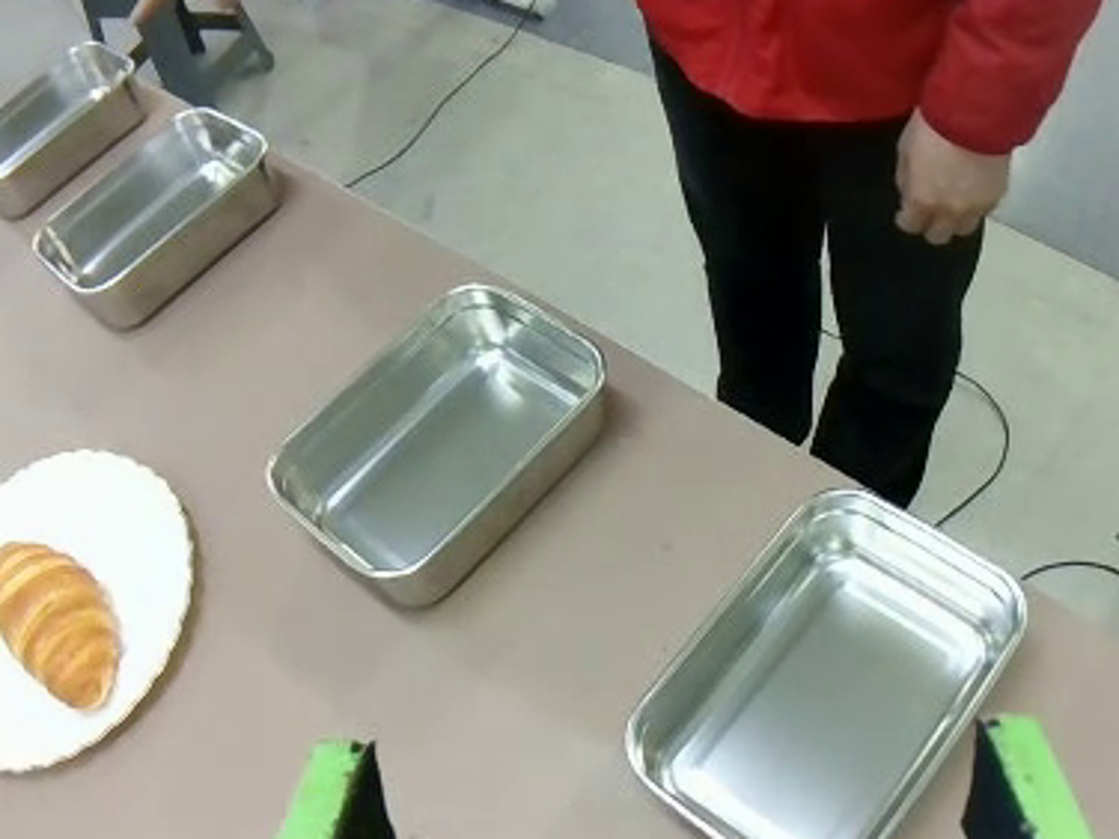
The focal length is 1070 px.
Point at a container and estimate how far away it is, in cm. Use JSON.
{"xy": [435, 450], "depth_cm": 64.9}
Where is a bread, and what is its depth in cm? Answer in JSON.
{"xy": [55, 608], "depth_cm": 56.5}
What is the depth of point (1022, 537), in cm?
153.9
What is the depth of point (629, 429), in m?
0.640
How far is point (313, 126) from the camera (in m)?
2.359
